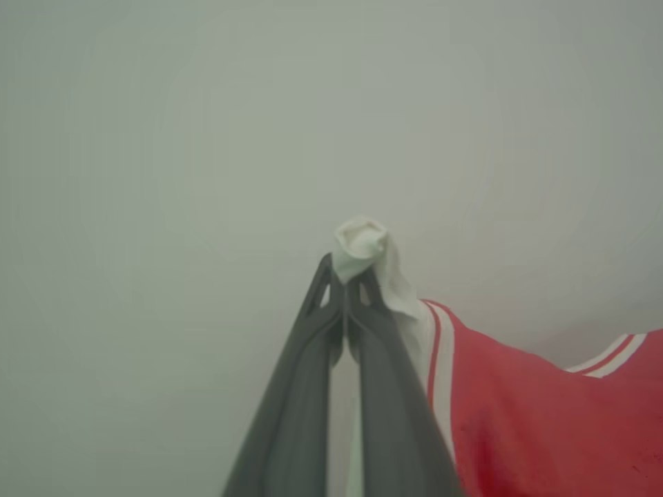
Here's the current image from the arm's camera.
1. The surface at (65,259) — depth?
31.6 cm
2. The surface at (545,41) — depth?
24.3 cm
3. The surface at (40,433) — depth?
35.7 cm
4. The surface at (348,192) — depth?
28.2 cm
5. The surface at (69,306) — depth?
33.1 cm
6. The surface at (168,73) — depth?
26.5 cm
